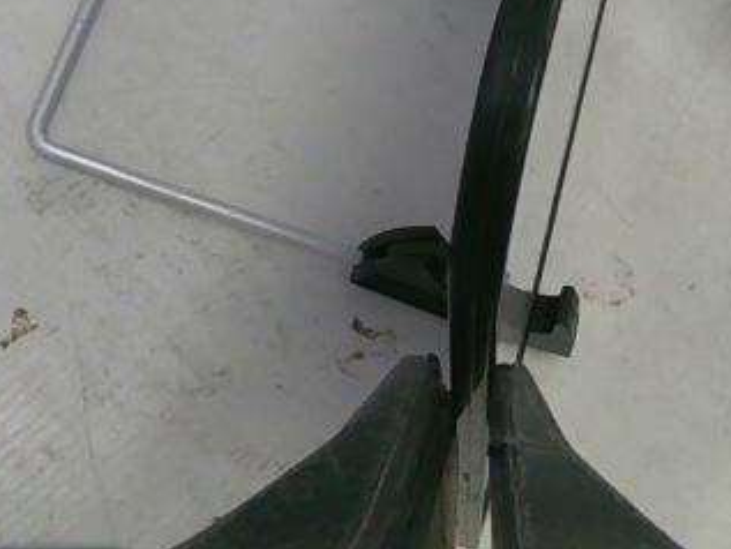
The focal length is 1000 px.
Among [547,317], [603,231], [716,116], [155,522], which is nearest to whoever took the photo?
[155,522]

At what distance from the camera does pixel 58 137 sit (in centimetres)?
28.9

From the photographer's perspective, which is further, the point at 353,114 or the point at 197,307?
the point at 353,114

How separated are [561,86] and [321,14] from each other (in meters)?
0.090

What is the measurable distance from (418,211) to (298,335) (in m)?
0.058

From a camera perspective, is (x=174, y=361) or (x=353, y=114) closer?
(x=174, y=361)

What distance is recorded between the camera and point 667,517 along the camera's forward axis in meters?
0.323

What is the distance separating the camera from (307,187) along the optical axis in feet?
1.019

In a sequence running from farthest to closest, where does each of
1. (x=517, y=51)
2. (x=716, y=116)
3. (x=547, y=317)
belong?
(x=716, y=116), (x=547, y=317), (x=517, y=51)

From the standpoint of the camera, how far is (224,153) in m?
0.305

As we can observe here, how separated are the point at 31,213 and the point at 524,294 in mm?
147

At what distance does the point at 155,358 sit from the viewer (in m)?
0.281

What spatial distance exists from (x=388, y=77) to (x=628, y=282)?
0.109 meters

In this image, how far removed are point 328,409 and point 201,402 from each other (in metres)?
0.036

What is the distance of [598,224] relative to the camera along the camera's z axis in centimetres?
34.5

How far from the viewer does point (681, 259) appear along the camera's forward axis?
35.4cm

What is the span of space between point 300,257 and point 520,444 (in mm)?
204

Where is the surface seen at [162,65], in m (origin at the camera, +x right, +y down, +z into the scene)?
(-0.059, -0.062, 0.305)

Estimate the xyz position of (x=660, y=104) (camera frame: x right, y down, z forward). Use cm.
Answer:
(11.3, -6.5, 37.0)

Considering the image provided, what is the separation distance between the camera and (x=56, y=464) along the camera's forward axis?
0.266m

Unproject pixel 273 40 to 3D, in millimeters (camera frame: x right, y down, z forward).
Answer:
(-28, -74, 320)

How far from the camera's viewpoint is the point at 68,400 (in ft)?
0.889

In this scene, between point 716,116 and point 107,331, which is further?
point 716,116
